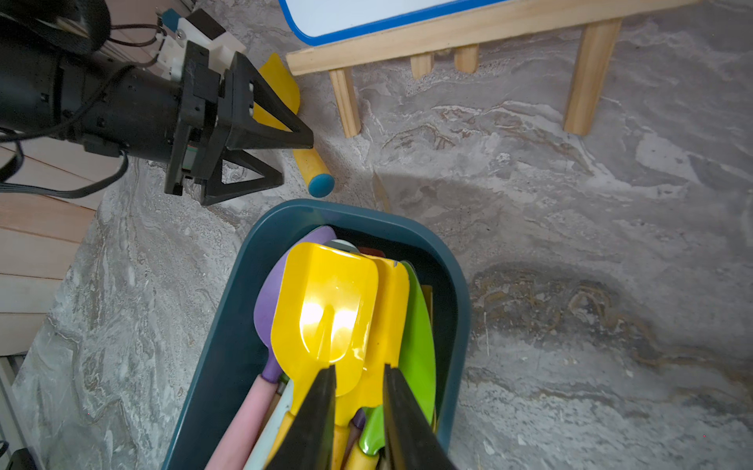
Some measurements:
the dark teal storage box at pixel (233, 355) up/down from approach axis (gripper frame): down 83 millimetres
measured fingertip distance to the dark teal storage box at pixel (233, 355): 152 millimetres
